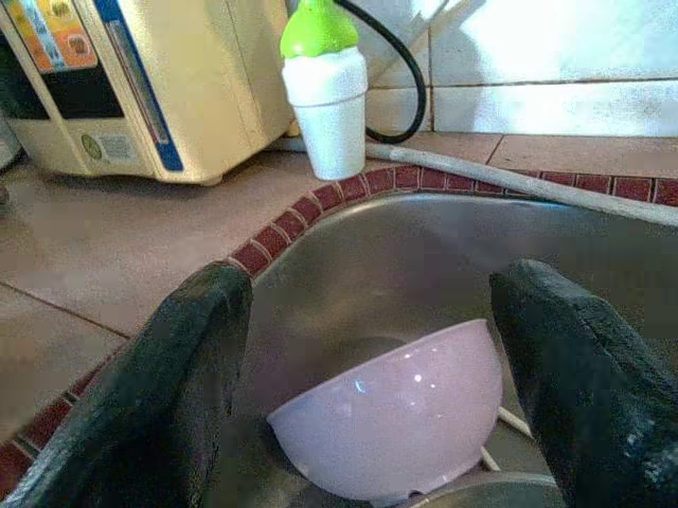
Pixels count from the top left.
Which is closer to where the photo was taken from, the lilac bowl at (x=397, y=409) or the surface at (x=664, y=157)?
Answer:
That's the lilac bowl at (x=397, y=409).
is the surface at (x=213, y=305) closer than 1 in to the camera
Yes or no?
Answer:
No
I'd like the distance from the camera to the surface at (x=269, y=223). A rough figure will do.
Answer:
That's 10 in.
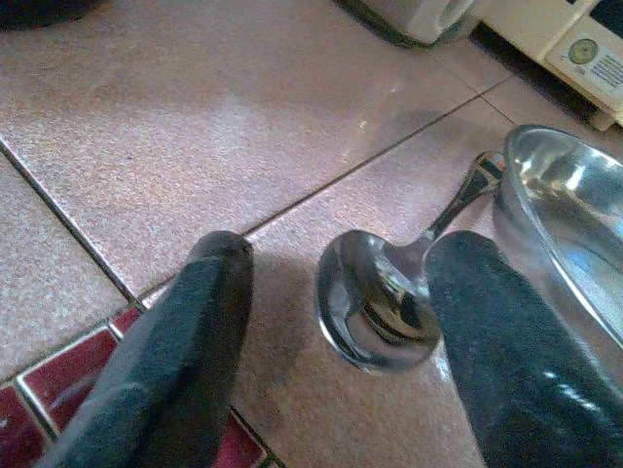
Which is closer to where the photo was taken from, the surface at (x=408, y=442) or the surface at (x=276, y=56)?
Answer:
That's the surface at (x=408, y=442).
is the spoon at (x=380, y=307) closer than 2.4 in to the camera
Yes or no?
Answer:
No
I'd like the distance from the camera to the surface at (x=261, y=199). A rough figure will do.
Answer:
That's 5 in.
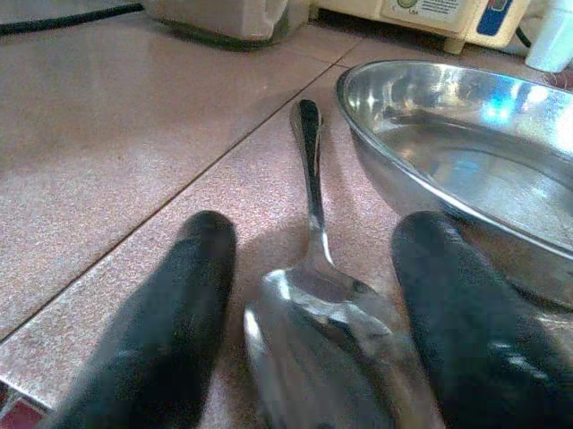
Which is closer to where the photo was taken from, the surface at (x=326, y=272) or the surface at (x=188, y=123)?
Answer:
That's the surface at (x=326, y=272).
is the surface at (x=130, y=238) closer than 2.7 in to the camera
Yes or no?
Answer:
No
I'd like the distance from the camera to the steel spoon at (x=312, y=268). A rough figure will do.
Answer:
That's 5 in.
